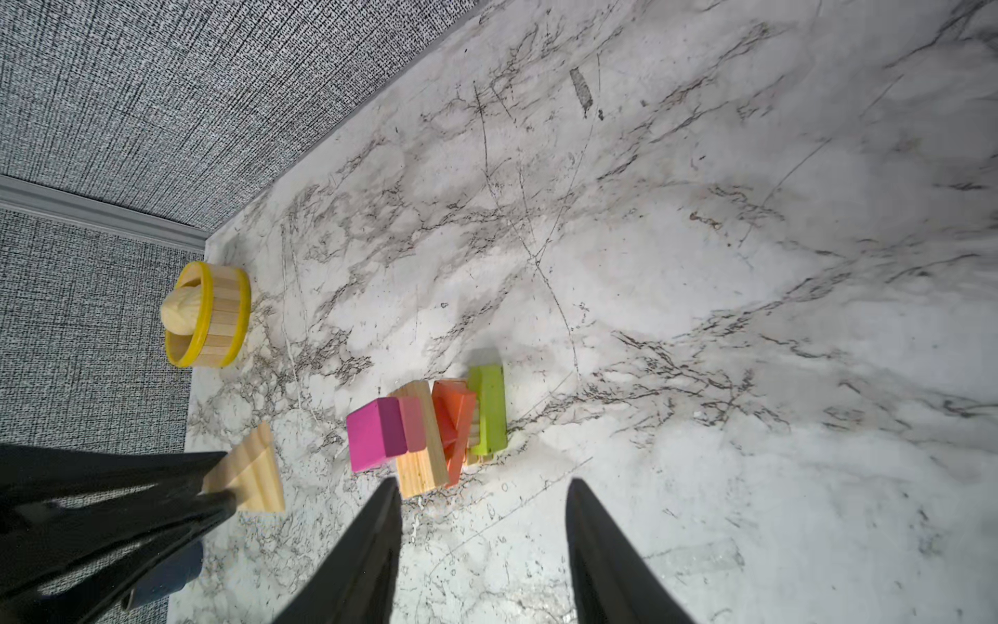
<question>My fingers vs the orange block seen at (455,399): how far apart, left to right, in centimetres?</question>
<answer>left 1.7</answer>
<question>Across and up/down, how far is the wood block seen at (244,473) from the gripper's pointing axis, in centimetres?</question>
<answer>left 9.9; down 3.9</answer>
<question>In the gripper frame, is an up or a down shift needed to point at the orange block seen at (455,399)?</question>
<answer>down</answer>
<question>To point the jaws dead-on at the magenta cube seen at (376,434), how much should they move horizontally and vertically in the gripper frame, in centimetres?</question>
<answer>left 5.7; down 5.8</answer>
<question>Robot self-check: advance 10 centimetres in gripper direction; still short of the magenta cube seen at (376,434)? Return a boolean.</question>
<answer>False</answer>
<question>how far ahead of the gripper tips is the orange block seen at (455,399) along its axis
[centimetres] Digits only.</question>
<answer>11.9</answer>
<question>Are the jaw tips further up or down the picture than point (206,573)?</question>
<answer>Up</answer>
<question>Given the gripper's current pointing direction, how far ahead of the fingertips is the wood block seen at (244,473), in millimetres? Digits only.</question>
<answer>39</answer>
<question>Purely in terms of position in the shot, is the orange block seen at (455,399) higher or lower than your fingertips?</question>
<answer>Higher</answer>
